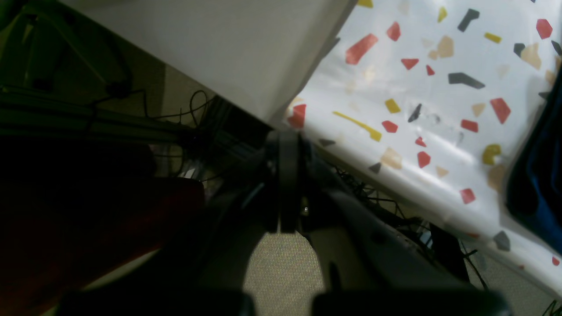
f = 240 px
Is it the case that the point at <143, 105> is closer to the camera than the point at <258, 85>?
Nope.
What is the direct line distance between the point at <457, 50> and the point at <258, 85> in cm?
12.2
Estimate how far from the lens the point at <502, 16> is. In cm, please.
13.5
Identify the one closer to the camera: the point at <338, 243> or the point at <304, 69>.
point at <338, 243>
